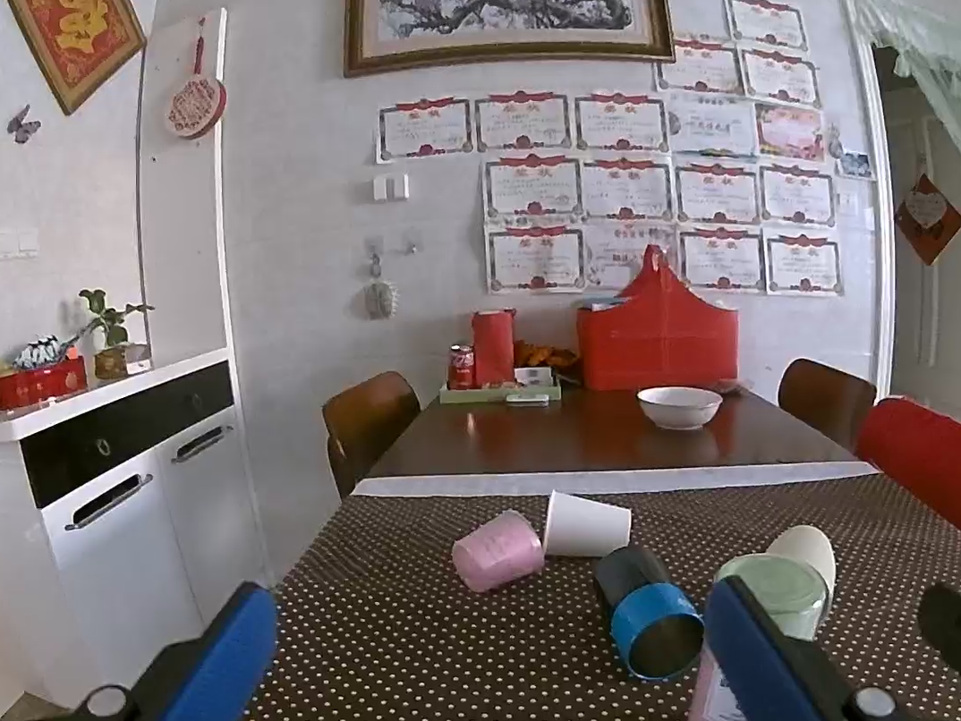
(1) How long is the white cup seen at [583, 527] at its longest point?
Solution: I make the white cup seen at [583, 527] about 3.6 inches.
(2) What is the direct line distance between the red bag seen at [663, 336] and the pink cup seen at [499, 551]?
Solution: Somewhere around 39.3 inches.
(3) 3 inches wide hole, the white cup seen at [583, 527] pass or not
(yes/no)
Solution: Yes
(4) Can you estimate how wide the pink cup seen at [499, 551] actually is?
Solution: Just about 3.3 inches.
